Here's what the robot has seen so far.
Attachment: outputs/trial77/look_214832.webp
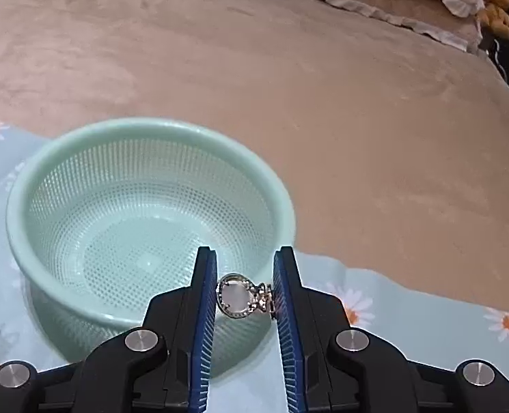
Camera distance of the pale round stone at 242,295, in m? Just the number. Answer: 0.116
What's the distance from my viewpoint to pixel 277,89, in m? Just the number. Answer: 0.633
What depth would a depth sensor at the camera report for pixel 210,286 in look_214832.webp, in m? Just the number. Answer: 0.103
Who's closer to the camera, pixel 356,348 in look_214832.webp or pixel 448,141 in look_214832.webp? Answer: pixel 356,348 in look_214832.webp
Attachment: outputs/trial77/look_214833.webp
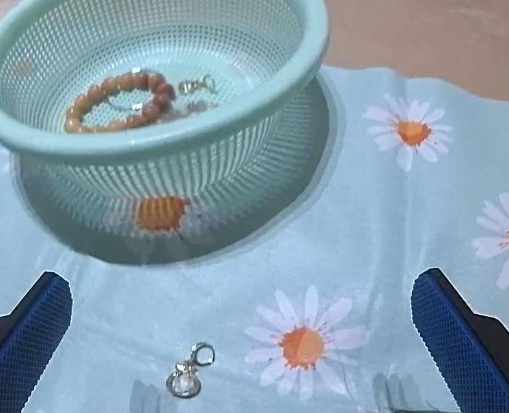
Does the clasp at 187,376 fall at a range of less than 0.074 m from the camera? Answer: no
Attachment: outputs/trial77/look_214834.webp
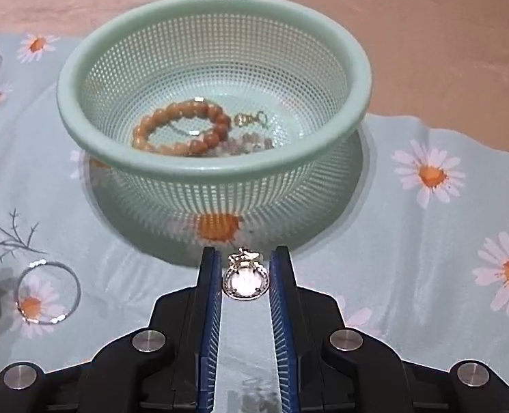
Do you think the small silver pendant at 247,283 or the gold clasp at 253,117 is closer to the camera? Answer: small silver pendant
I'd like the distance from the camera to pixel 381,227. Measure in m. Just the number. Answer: 0.267
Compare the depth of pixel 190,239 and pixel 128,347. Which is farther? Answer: pixel 190,239
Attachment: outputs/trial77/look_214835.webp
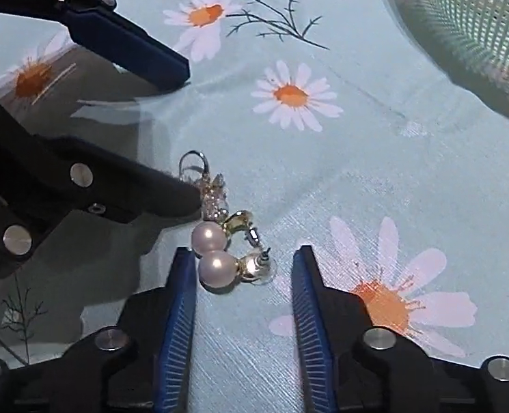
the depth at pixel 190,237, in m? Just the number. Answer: 0.137
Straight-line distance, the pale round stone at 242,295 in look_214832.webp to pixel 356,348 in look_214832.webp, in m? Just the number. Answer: 0.046
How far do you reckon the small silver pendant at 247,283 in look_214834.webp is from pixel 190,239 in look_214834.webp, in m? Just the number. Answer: 0.149
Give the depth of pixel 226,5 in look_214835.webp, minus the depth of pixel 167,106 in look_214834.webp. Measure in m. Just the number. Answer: -0.135
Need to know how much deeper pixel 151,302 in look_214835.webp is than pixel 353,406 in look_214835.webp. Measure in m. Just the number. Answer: 0.027
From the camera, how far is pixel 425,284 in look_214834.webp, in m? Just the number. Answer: 0.240
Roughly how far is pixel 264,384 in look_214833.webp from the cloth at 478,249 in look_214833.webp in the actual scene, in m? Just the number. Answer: 0.126
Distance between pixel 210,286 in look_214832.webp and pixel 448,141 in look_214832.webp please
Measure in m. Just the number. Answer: 0.621
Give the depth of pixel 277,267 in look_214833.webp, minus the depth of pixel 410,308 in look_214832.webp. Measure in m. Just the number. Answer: -0.144
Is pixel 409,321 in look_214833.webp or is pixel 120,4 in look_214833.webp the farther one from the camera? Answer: pixel 120,4 in look_214833.webp
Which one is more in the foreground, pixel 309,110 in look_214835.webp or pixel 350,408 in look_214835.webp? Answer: pixel 350,408 in look_214835.webp
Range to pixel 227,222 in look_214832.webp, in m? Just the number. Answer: 0.379
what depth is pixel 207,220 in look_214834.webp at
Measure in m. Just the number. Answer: 0.272
